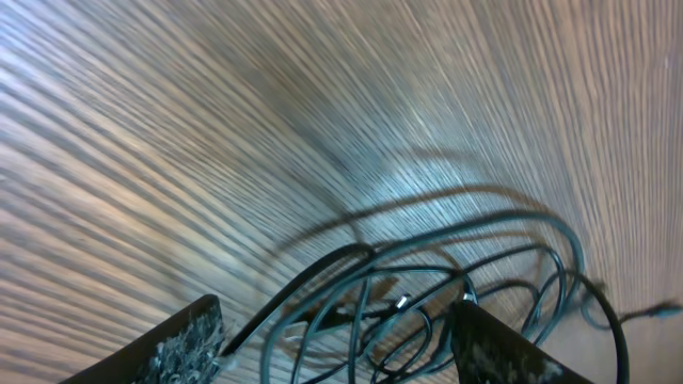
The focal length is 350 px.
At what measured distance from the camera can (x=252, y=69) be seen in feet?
0.321

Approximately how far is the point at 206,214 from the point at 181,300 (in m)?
0.045

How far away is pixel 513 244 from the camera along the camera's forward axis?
188 mm

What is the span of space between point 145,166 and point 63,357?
0.326 ft

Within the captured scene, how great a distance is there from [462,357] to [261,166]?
0.273ft

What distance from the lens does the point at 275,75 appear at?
0.101 meters

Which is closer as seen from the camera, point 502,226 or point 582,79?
point 582,79

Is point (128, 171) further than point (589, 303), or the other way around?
point (589, 303)

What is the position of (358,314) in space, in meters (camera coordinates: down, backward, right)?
(0.063, -0.180, 0.008)

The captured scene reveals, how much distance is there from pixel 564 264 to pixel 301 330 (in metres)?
0.168

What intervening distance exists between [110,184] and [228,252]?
0.154 feet

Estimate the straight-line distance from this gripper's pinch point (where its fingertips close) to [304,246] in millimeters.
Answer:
51

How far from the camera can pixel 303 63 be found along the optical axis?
10.1cm

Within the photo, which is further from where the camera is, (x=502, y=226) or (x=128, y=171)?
(x=502, y=226)

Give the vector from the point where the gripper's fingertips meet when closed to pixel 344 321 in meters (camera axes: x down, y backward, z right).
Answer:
(0.034, -0.087, 0.002)

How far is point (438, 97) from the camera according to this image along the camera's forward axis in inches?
4.75

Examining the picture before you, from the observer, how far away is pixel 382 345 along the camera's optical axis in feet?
0.683

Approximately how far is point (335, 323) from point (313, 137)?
10.9 cm

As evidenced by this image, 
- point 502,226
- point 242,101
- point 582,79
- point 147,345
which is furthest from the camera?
point 502,226

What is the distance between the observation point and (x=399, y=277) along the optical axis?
0.174m

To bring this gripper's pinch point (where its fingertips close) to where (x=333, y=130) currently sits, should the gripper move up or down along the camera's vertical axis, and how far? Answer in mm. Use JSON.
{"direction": "up", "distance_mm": 55}

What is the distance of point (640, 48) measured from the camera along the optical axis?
5.28 inches

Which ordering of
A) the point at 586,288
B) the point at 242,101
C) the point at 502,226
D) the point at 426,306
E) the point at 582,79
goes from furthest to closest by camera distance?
the point at 586,288 → the point at 426,306 → the point at 502,226 → the point at 582,79 → the point at 242,101

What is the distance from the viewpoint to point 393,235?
0.155 m

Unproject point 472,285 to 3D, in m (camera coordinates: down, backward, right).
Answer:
(0.053, -0.199, 0.075)

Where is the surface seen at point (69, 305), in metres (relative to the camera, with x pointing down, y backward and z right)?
(0.042, -0.126, -0.100)

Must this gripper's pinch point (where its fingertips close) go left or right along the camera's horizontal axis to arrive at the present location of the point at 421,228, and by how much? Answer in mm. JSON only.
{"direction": "right", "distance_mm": 37}
